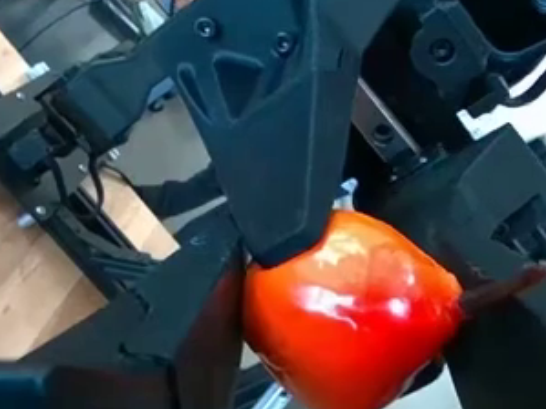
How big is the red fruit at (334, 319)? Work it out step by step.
Physical span ≈ 2.9 cm
Opposite edges: (276, 378), (412, 243)
Span in the image = √((412 - 276)² + (378 - 243)²) = 192 px
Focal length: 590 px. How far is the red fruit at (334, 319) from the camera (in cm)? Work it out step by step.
Depth = focal length · physical span / span in the image = 590 · 2.9 / 192 = 8.9 cm
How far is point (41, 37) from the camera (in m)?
2.292
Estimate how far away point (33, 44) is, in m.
2.212
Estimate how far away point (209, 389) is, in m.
0.075
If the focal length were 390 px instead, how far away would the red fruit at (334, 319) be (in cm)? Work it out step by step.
Depth = focal length · physical span / span in the image = 390 · 2.9 / 192 = 5.9 cm
